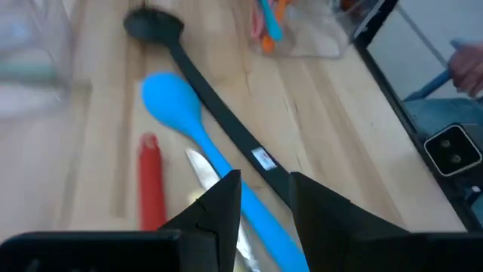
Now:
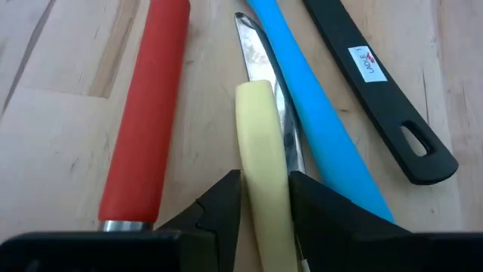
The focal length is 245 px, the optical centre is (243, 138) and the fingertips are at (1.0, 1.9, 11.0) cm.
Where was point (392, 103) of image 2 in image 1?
[281, 179]
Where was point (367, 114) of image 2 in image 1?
[272, 188]
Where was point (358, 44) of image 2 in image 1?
[256, 147]
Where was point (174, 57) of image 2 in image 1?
[158, 185]
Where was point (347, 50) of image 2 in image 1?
[251, 152]
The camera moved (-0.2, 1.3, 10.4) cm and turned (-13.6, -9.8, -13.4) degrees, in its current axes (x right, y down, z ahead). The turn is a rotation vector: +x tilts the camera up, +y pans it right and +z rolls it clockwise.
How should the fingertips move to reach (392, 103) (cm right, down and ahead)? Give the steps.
Match in image 1: (281, 179)
Lens distortion: small
With the camera's turn undone = (281, 179) rotated by (13.6, 9.8, 13.4) degrees = (320, 134)
Shift in x = 320 - 392 = -72 px
Pixels from centre = 320 - 243 = 77 px
Depth = (focal length * move right - pixels from centre * move ahead) / shift = (245 * (-0.2) - 77 * 10.4) / (-72) = (-49 - 800.8) / (-72) = -849.8 / (-72) = 11.8 cm
Right of the camera = (x - centre x) * depth / focal length = (392 - 243) * 11.8 / 245 = 7.2 cm
Down from the camera = (y - centre y) * depth / focal length = (103 - 138) * 11.8 / 245 = -1.7 cm
Offset = (right, down, depth) - fingertips = (7.2, -1.7, 11.8) - (1.0, 1.9, 11.0) = (6.2, -3.6, 0.8) cm
Would the fingertips close on that exact spot? no
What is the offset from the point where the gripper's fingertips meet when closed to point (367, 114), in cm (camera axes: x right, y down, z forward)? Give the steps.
Match in image 1: (272, 188)
Lens distortion: small
With the camera's turn undone = (272, 188) rotated by (13.6, 9.8, 13.4) degrees = (309, 141)
Shift in x = 309 - 367 = -58 px
Pixels from centre = 309 - 243 = 66 px
Depth = (focal length * move right - pixels from centre * move ahead) / shift = (245 * (-0.2) - 66 * 10.4) / (-58) = (-49 - 686.4) / (-58) = -735.4 / (-58) = 12.7 cm
Right of the camera = (x - centre x) * depth / focal length = (367 - 243) * 12.7 / 245 = 6.4 cm
Down from the camera = (y - centre y) * depth / focal length = (114 - 138) * 12.7 / 245 = -1.2 cm
Offset = (right, down, depth) - fingertips = (6.4, -1.2, 12.7) - (1.0, 1.9, 11.0) = (5.4, -3.1, 1.7) cm
Would the fingertips close on that exact spot? no
